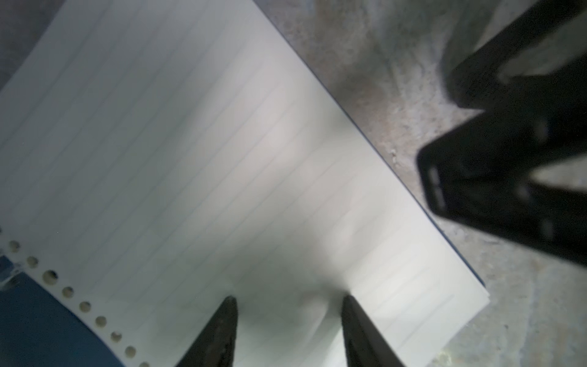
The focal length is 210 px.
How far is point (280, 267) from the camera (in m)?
0.095
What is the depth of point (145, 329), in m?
0.101
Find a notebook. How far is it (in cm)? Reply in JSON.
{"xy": [194, 181], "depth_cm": 8.9}
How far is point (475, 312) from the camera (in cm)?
9.8
